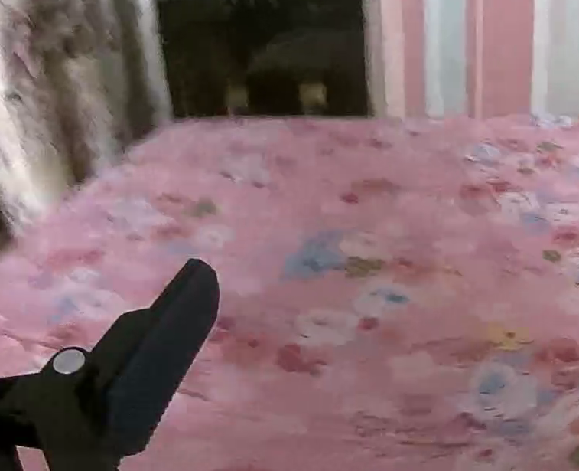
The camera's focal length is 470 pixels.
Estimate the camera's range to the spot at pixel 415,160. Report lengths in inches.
17.8in
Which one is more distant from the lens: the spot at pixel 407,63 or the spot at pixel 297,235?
the spot at pixel 407,63
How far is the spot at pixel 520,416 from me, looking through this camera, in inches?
7.7in
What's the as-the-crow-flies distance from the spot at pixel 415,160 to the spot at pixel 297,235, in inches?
6.4in
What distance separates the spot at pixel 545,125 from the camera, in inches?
19.0in
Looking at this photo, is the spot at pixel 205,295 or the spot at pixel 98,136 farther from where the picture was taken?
the spot at pixel 98,136
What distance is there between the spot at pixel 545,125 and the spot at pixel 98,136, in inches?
27.4in
